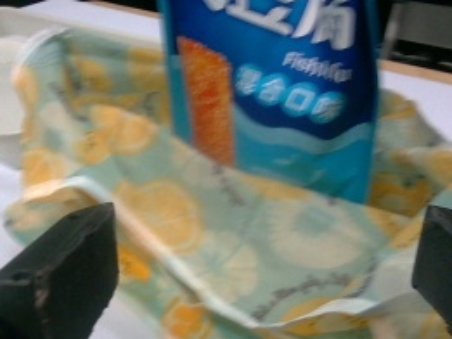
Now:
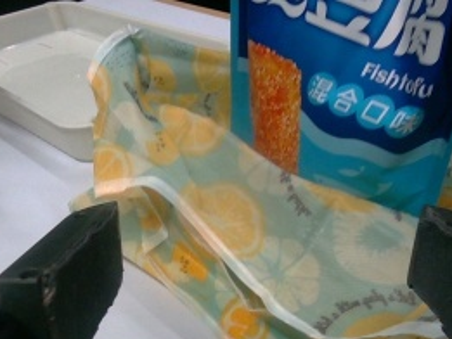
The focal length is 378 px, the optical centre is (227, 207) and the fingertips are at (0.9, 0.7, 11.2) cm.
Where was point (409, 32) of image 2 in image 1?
[321, 19]
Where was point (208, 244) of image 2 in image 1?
[143, 243]
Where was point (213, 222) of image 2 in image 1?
[149, 220]
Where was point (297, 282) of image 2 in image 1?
[235, 274]
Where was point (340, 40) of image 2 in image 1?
[261, 31]
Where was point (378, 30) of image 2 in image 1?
[296, 19]
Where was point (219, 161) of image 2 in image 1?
[153, 159]
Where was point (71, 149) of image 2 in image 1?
[8, 157]
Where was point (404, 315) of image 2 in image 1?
[334, 295]
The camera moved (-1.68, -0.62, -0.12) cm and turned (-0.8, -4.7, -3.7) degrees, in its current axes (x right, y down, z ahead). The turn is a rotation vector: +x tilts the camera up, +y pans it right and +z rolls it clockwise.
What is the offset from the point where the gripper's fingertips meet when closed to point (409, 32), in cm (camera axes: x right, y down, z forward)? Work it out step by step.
In image 1: (321, 19)
Lens distortion: small
With the camera's turn undone = (321, 19) rotated by (0.8, 4.7, 3.7) degrees = (368, 15)
Shift in x = 368 - 409 = -41 px
Pixels from centre = 368 - 227 = 141 px
Depth = (focal length * move right - pixels from centre * move ahead) / shift = (378 * (-1.68) - 141 * (-0.12)) / (-41) = (-635.04 - (-16.92)) / (-41) = -618.12 / (-41) = 15.1 cm
Right of the camera = (x - centre x) * depth / focal length = (409 - 227) * 15.1 / 378 = 7.3 cm
Down from the camera = (y - centre y) * depth / focal length = (32 - 207) * 15.1 / 378 = -7.0 cm
Offset = (right, down, depth) - fingertips = (7.3, -7.0, 15.1) - (0.9, 0.7, 11.2) = (6.4, -7.7, 3.9) cm
If I closed now, would that point be between the fingertips? no
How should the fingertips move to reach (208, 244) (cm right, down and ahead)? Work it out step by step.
In image 1: (143, 243)
Lens distortion: small
With the camera's turn undone = (143, 243) rotated by (0.8, 4.7, 3.7) degrees = (173, 233)
Shift in x = 173 - 208 = -35 px
Pixels from centre = 173 - 227 = -54 px
Depth = (focal length * move right - pixels from centre * move ahead) / shift = (378 * (-1.68) - (-54) * (-0.12)) / (-35) = (-635.04 - 6.48) / (-35) = -641.52 / (-35) = 18.3 cm
Right of the camera = (x - centre x) * depth / focal length = (208 - 227) * 18.3 / 378 = -0.9 cm
Down from the camera = (y - centre y) * depth / focal length = (244 - 207) * 18.3 / 378 = 1.8 cm
Offset = (right, down, depth) - fingertips = (-0.9, 1.8, 18.3) - (0.9, 0.7, 11.2) = (-1.8, 1.1, 7.1) cm
If I closed now, would that point be between the fingertips? no
